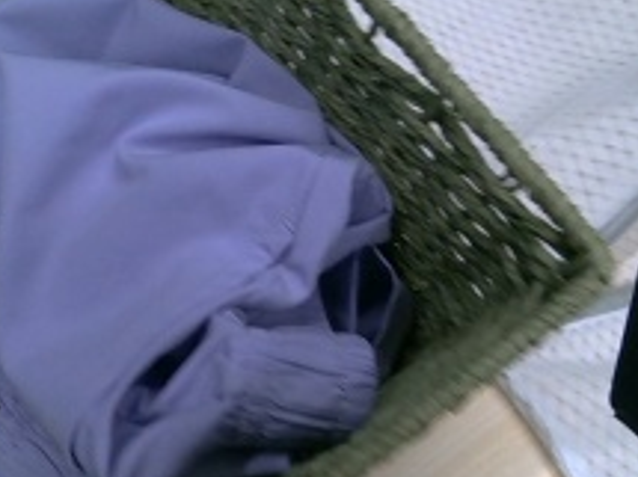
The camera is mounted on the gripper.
- What is the Euclidean distance between the purple garment near x=132, y=238 and the spot at x=114, y=57?
(1) 95mm
(2) 53mm
- (1) 95mm
- In this image, which is closer: the purple garment near x=132, y=238 or the spot at x=114, y=57?
(1) the purple garment near x=132, y=238
(2) the spot at x=114, y=57
- (1) the purple garment near x=132, y=238
- how far between the spot at x=87, y=4 and the spot at x=319, y=368
(1) 50mm
(2) 27mm
(3) 166mm
(4) 91mm
- (3) 166mm
- I want to know how far the spot at x=117, y=42 is from the camera.
(1) 164mm
(2) 341mm
(3) 491mm
(4) 237mm
- (4) 237mm
- Quick one: the spot at x=319, y=368 nearer the lens than the spot at x=87, y=4?
(1) Yes
(2) No
- (1) Yes
- Q: distance between the spot at x=60, y=407 and the spot at x=280, y=37?
(1) 135mm
(2) 80mm
- (1) 135mm
